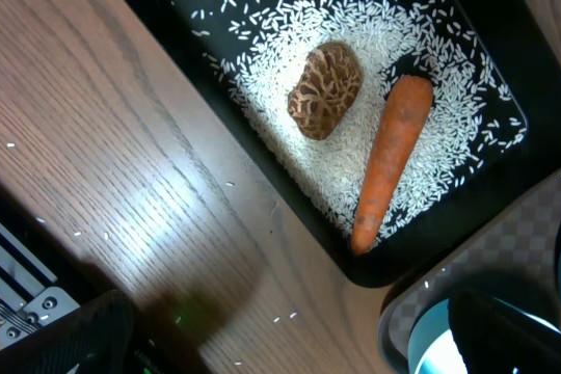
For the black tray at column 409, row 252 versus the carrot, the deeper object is the black tray.
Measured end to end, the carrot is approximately 14 centimetres.
